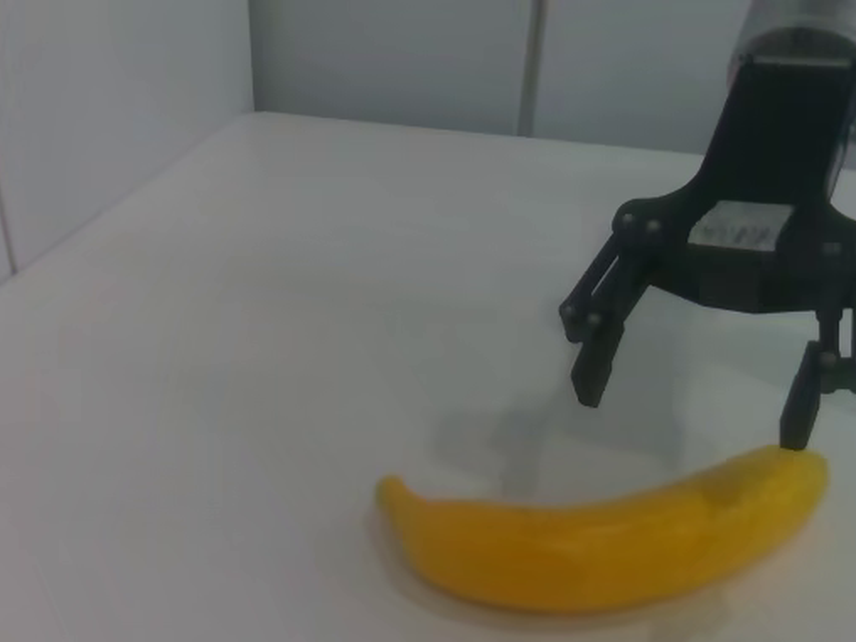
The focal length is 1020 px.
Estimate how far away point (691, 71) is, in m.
0.780
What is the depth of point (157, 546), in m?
0.407
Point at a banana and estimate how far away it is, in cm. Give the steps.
Location: (600, 541)
Endpoints: (405, 552), (807, 520)
Size in pixels = sqrt((807 - 405)^2 + (552 - 520)^2) = 403 px
Actual size ≈ 15.6 cm
Distance from the camera = focal length * actual size / size in pixels = 1020 * 15.6 / 403 = 39.5 cm
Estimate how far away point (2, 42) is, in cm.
55.1
